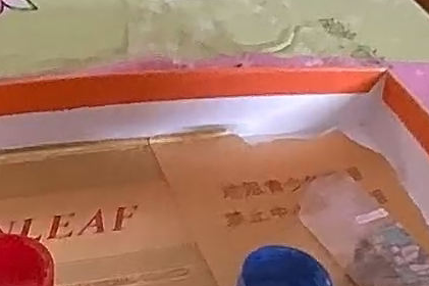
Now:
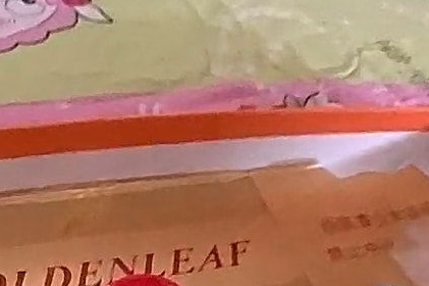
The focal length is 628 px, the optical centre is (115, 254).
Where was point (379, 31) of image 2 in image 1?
[324, 9]
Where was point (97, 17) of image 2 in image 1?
[22, 6]
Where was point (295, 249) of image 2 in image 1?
[187, 213]
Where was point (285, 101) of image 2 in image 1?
[202, 74]
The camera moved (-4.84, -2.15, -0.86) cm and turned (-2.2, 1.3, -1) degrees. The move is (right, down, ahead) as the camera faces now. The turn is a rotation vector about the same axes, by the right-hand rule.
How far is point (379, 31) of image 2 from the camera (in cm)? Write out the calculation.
Same point in image 1: (324, 9)
Lens distortion: too large to triangulate
Depth by eye: about 38.6 cm
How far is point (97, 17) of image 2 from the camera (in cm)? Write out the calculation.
Same point in image 1: (22, 6)
Lens distortion: too large to triangulate
Depth by eye: about 34.1 cm
